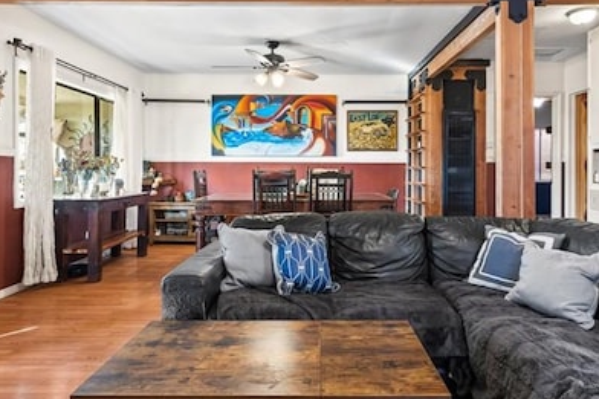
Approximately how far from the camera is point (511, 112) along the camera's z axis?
3362 millimetres

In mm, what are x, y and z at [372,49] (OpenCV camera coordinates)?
(835, -1721, 5479)

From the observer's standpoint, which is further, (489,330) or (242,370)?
(489,330)

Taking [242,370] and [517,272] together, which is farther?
[517,272]

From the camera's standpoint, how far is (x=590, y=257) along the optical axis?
2195mm

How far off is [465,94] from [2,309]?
519 cm

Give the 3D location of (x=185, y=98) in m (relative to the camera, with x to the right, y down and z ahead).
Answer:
(-1.62, -1.45, 6.96)

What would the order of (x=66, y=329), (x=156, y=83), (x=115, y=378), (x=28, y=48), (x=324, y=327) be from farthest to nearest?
(x=156, y=83)
(x=28, y=48)
(x=66, y=329)
(x=324, y=327)
(x=115, y=378)

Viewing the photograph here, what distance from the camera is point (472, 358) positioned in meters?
2.14

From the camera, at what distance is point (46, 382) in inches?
98.9

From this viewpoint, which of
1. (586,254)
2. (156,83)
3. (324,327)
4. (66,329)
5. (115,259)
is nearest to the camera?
(324,327)

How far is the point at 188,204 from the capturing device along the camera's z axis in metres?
6.65

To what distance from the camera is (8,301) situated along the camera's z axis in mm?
4001

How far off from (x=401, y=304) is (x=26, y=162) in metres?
3.59

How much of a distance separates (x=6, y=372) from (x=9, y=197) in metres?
2.02

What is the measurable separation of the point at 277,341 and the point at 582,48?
17.1 ft

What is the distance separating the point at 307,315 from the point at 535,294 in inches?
41.3

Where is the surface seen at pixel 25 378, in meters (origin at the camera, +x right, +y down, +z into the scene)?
(-1.38, 0.90, 2.57)

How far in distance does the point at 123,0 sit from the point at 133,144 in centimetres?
337

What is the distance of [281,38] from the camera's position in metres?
5.10

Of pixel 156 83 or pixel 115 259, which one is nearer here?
pixel 115 259

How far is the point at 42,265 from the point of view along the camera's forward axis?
175 inches

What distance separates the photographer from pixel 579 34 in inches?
188
